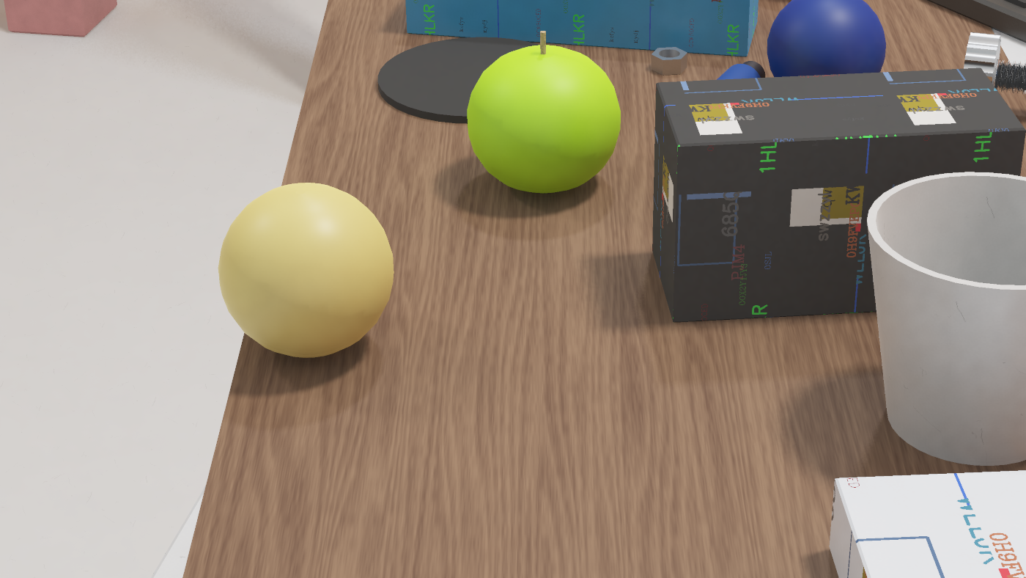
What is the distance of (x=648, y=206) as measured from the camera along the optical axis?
85.6cm

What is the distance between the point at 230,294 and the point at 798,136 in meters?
0.222

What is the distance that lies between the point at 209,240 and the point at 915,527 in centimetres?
159.6

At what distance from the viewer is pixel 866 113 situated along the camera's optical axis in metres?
0.751

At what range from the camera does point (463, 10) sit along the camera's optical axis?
3.351ft

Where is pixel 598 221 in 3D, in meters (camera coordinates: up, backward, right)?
(0.029, -0.845, 0.037)

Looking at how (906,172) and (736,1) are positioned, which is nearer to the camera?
(906,172)

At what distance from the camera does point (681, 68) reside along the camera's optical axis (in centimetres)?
98.1

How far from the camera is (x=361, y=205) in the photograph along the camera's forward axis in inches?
28.92

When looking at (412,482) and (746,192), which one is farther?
(746,192)

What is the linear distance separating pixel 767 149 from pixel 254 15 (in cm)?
204.9

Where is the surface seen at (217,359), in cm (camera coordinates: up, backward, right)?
(-6.9, -191.0, -29.1)

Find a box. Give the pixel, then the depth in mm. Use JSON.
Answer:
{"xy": [804, 180], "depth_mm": 741}

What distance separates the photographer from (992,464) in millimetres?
680

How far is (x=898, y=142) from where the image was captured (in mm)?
736

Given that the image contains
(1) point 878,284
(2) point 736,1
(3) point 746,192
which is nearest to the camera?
(1) point 878,284

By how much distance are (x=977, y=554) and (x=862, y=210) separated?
195 mm

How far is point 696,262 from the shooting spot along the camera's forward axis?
0.755 metres
